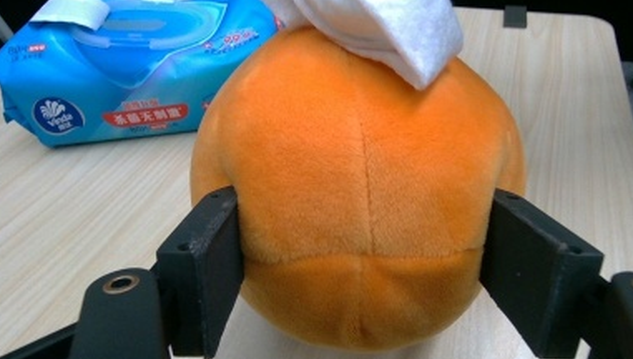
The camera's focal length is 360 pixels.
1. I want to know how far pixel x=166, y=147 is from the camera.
It's 27.5 centimeters away.
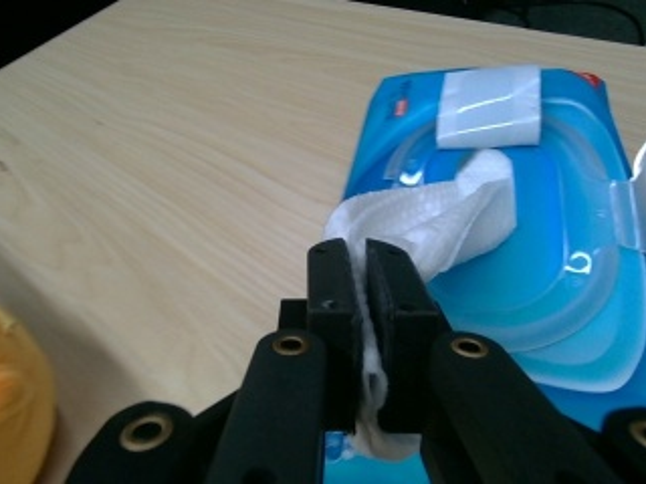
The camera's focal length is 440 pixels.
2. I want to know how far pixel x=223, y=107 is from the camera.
It's 36.0 centimeters away.
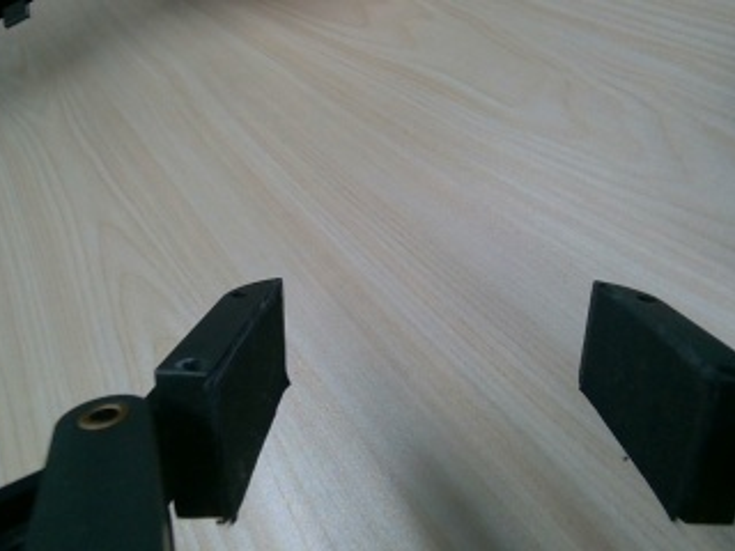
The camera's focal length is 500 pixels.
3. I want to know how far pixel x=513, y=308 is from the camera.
It's 14.7 centimeters away.
